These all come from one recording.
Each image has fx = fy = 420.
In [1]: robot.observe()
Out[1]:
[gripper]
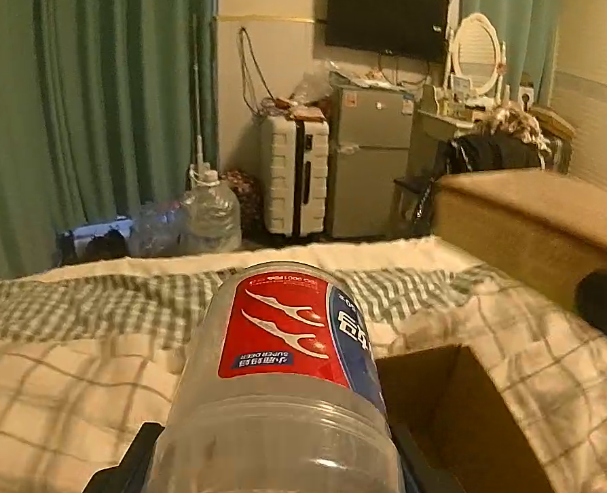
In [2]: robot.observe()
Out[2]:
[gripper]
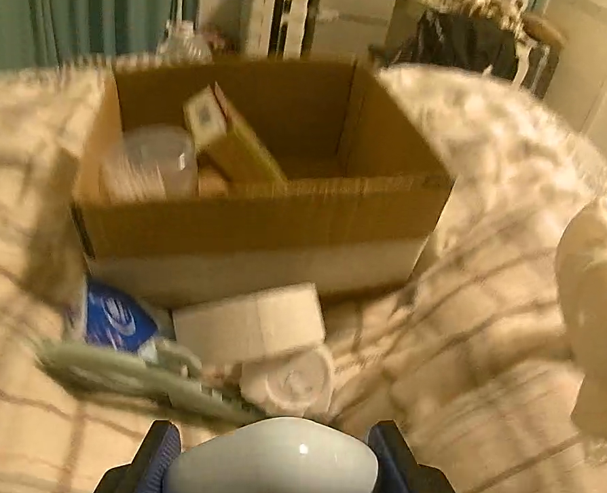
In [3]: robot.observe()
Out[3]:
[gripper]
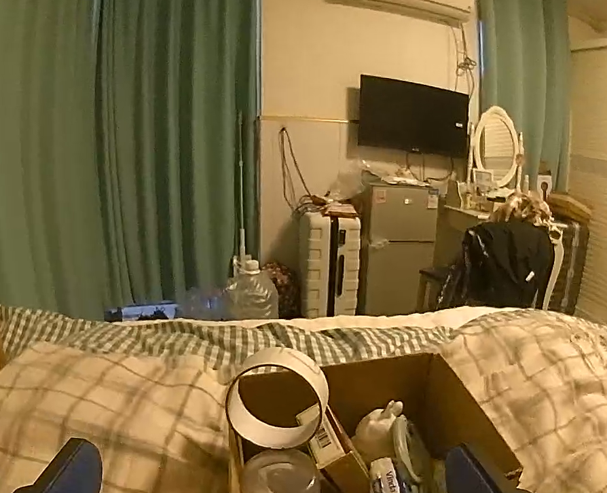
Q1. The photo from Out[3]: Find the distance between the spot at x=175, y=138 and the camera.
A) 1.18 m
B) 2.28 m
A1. B)

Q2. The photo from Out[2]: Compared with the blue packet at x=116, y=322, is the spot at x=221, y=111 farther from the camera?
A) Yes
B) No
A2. A)

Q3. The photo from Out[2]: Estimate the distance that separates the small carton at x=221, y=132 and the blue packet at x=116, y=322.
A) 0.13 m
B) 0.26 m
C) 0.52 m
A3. A)

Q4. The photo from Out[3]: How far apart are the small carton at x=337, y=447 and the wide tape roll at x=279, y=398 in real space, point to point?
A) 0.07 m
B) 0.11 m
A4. B)

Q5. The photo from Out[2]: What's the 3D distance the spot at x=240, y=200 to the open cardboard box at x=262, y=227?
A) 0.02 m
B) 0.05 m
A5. A)

